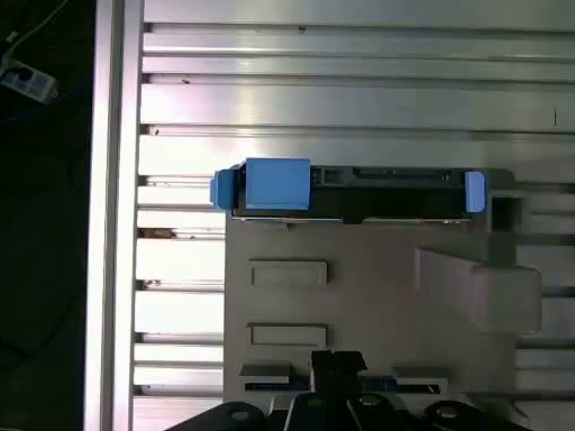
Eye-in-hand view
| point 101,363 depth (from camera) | 343 millimetres |
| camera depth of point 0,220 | 1164 millimetres |
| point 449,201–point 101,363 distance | 288 millimetres |
